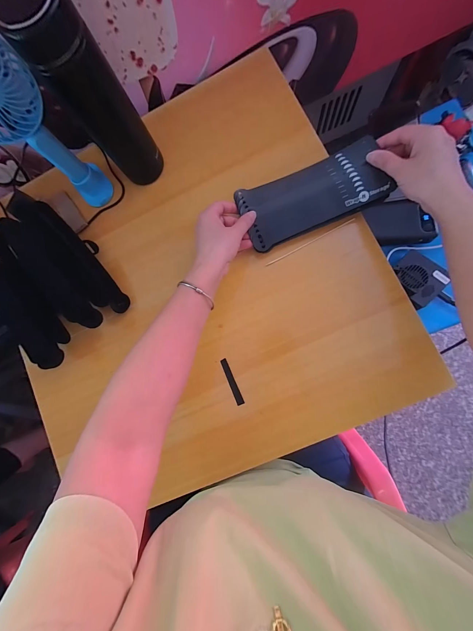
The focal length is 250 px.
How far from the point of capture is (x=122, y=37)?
0.362 meters

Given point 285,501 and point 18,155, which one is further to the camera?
point 18,155

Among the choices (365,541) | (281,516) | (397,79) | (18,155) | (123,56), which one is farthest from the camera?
(397,79)

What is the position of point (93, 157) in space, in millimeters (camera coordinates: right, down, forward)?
(-258, -285, 445)

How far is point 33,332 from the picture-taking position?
36.3 centimetres

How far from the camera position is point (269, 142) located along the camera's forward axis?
1.368 feet

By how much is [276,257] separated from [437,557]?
33.7 centimetres

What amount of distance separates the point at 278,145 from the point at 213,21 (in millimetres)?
206

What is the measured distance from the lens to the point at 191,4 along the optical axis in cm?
36.4

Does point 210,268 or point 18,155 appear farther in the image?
point 18,155

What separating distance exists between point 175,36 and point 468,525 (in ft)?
2.242

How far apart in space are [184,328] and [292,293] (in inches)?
7.03

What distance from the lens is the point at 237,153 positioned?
0.418 metres

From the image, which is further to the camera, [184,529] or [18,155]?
[18,155]

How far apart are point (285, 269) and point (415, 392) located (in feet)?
0.810

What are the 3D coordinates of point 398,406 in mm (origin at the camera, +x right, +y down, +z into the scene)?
(220, 125, 335)

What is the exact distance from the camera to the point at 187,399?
37.4 centimetres

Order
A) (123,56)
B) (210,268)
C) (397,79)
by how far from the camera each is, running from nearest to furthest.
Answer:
(210,268) < (123,56) < (397,79)

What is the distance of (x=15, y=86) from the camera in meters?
0.298

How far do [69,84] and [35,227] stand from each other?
0.195 metres

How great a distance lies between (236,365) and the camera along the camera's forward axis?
0.371 m

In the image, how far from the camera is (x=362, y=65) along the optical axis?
2.181ft

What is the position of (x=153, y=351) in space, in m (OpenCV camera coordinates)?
(-0.088, 0.039, 0.257)
